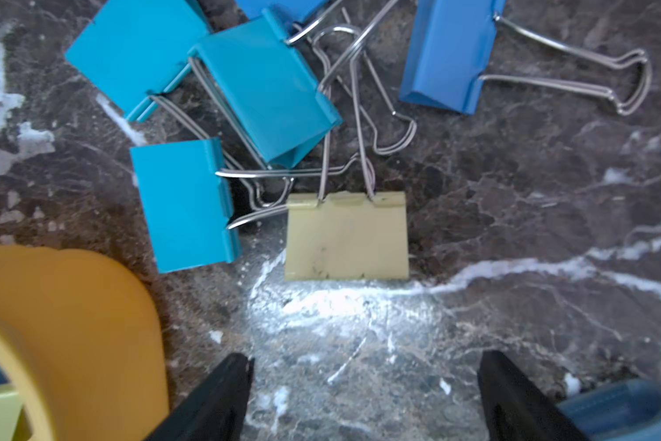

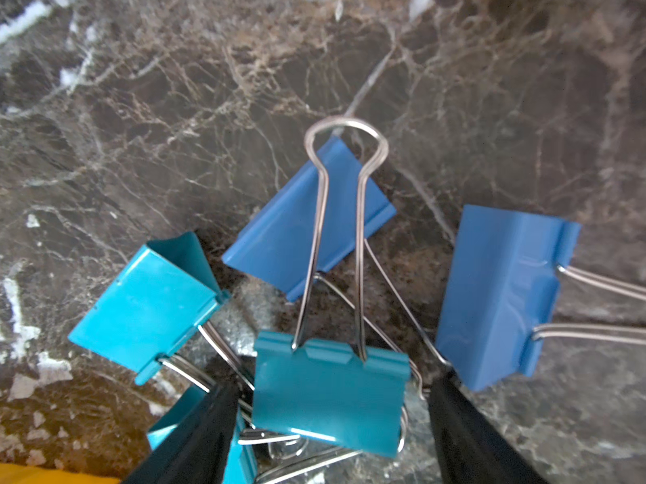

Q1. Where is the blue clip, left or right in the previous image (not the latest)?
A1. left

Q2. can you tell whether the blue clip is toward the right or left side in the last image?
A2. right

